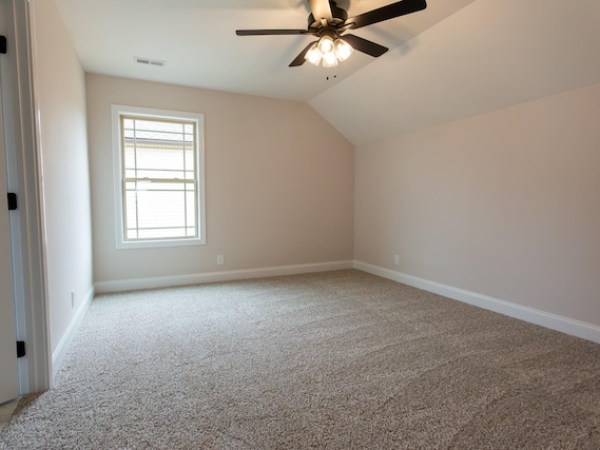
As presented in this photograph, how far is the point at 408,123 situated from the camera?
13.6ft

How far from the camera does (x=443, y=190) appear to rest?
387cm

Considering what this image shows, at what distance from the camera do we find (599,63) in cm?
244

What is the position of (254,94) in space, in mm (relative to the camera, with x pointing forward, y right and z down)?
(4465, -656, -1881)

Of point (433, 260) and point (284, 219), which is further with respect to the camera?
point (284, 219)

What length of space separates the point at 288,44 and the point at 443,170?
7.58ft

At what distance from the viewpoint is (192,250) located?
4.28 metres

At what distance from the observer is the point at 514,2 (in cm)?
232

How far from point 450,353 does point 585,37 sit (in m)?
2.52

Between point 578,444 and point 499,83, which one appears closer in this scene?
point 578,444

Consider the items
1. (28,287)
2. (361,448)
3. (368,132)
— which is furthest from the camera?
(368,132)

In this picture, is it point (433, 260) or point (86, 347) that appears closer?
point (86, 347)

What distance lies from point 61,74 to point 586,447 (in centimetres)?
418

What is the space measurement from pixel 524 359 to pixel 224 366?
2183mm

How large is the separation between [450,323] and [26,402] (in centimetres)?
325

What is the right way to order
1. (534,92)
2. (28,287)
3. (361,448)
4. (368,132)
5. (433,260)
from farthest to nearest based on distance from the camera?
1. (368,132)
2. (433,260)
3. (534,92)
4. (28,287)
5. (361,448)

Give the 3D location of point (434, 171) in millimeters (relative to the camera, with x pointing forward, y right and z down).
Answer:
(3960, 1693, -676)

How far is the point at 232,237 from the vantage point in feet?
14.8

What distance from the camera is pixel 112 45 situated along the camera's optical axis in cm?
304

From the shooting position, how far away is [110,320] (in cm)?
296

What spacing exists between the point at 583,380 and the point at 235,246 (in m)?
3.78

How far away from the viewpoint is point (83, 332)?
2695 millimetres

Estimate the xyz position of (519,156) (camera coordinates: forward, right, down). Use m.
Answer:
(3.11, 2.15, -0.67)
